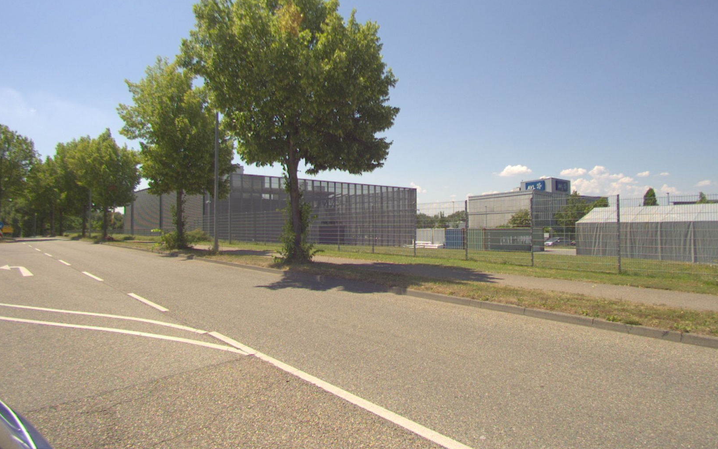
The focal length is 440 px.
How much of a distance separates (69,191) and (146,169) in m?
26.1

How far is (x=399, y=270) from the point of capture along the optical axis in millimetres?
13146

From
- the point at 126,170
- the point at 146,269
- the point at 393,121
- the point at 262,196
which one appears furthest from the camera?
the point at 262,196

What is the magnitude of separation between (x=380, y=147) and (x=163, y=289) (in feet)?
21.2

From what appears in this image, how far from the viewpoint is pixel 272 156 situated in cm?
1378

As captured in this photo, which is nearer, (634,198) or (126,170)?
(634,198)

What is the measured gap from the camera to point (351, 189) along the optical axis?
2457 inches

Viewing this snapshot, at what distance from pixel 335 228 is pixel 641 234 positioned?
81.8ft

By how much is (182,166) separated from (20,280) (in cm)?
825

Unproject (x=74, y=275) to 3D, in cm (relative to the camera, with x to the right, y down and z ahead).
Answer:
(-865, 151, 1369)

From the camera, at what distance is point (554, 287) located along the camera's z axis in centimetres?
919

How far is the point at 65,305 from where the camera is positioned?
8.44 m

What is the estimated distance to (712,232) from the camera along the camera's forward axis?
29158 mm

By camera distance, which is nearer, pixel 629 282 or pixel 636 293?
pixel 636 293

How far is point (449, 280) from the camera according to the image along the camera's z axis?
9854 mm

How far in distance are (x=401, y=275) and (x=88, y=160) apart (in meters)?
32.4

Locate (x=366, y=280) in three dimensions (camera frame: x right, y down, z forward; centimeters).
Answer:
(18, 120, 983)

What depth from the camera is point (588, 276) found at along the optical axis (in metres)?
11.2

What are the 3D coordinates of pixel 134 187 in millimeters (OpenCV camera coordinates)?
(-18020, -2898, 35789)

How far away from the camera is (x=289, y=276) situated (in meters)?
11.8

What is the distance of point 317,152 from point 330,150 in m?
0.40

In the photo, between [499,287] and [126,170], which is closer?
[499,287]

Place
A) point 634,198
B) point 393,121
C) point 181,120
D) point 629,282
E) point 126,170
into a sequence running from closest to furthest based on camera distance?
point 629,282
point 634,198
point 393,121
point 181,120
point 126,170
